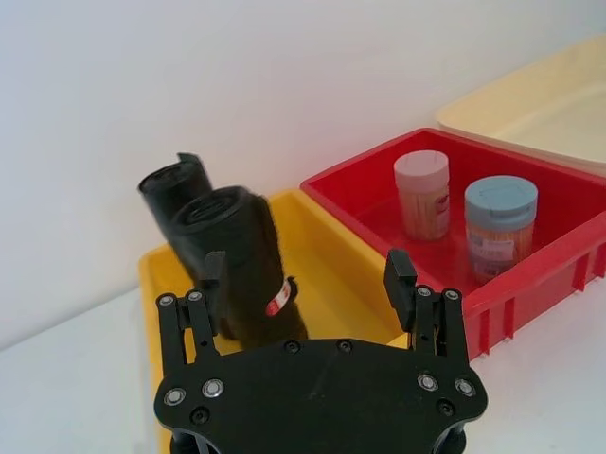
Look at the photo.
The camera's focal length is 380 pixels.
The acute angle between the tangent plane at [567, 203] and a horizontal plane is 81 degrees.
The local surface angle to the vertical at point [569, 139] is 89 degrees.
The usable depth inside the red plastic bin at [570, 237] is 6.8 cm.
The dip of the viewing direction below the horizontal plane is 32 degrees.
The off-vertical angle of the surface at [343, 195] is 1 degree.
